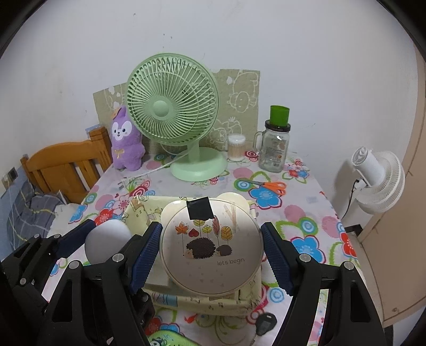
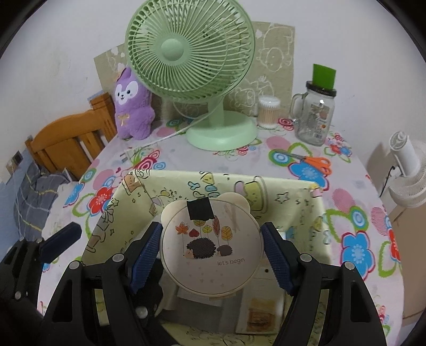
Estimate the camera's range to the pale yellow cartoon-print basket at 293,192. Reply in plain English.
139 millimeters from the camera.
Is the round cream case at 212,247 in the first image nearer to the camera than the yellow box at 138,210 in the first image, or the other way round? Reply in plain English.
Looks like the round cream case.
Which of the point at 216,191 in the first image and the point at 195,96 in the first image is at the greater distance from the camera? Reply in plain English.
the point at 216,191 in the first image
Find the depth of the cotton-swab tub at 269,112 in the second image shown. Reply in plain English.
The cotton-swab tub at 269,112 in the second image shown sits about 352 millimeters away.
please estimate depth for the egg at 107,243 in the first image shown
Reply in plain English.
117 millimeters.
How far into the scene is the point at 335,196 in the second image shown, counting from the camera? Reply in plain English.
Depth: 227 millimeters.
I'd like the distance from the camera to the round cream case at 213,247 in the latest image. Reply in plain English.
The depth is 105 millimeters.
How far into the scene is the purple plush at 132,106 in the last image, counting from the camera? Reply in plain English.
Close to 357 millimeters.
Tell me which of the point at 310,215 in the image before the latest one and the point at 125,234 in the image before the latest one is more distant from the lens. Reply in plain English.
My answer is the point at 310,215 in the image before the latest one.
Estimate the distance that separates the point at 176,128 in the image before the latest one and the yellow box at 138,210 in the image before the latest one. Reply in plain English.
Estimated: 179 millimeters.
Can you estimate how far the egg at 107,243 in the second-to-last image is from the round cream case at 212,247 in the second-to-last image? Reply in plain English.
95 millimeters
